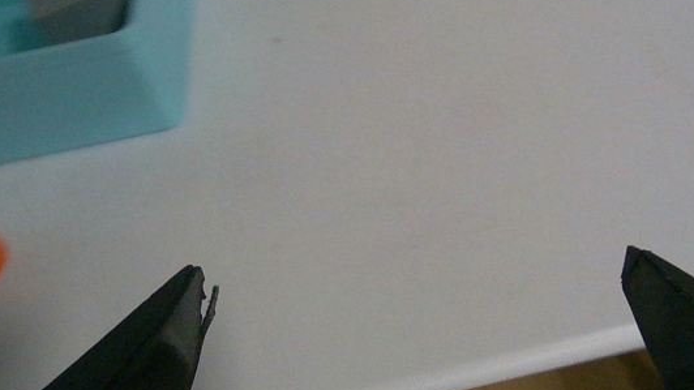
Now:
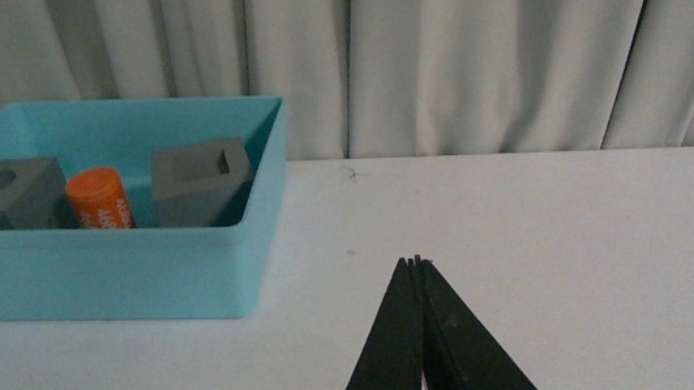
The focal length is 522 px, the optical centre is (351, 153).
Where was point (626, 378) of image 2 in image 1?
[567, 112]
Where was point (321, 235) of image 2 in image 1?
[242, 27]
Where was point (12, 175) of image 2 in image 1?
out of view
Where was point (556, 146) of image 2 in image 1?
out of view
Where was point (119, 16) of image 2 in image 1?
out of view
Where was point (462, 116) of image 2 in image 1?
out of view
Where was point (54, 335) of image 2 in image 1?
out of view
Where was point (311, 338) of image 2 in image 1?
[245, 134]
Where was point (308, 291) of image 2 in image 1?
[236, 88]
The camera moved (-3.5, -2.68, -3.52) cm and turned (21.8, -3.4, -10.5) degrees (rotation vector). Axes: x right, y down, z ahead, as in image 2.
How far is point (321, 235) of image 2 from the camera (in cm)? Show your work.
In image 1: (242, 27)
Lens distortion: small
With the camera's turn undone = (242, 27) rotated by (-21.8, 3.4, 10.5) degrees = (282, 213)
Disparity in x = 282 - 321 = -39 px
Pixels from centre = 282 - 351 = -69 px
Depth = (focal length × move right - pixels from centre × move ahead) / disparity = (522 × (-3.5) - (-69) × (-3.52)) / (-39) = (-1827 - 242.88) / (-39) = -2069.88 / (-39) = 53.1 cm
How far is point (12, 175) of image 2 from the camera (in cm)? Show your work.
In image 1: out of view, so can't triangulate
Depth by eye ≈ 48.8 cm
